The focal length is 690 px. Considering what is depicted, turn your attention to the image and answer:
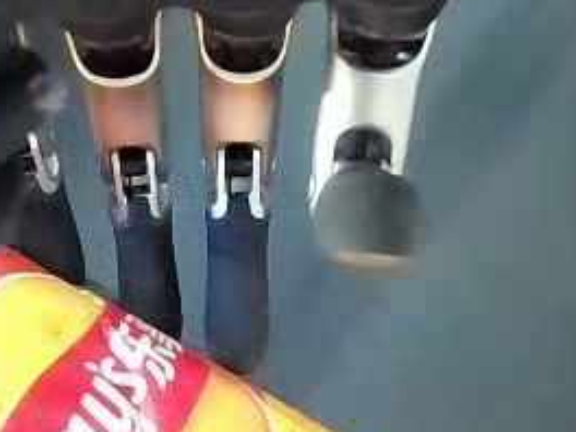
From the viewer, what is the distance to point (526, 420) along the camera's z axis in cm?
40.6

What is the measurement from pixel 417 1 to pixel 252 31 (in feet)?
0.125

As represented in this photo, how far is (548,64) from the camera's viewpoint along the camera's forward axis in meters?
0.396

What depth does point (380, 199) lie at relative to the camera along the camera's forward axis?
12.6 cm

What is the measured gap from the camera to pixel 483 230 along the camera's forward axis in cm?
40.5

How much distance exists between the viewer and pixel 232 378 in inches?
5.47

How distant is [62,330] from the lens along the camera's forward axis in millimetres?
123

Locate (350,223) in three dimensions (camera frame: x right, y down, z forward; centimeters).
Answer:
(1.1, 0.1, 12.4)

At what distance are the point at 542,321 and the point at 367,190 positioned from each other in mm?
315

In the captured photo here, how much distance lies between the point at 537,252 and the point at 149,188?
0.312 m

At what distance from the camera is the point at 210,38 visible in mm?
126

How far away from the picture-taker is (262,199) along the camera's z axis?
15.2cm

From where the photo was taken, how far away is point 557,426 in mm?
402

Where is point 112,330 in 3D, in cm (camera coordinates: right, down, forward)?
(-3.4, 2.2, 12.9)

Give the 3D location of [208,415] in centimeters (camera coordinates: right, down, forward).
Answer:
(-1.5, 3.8, 12.7)

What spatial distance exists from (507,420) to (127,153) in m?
0.338
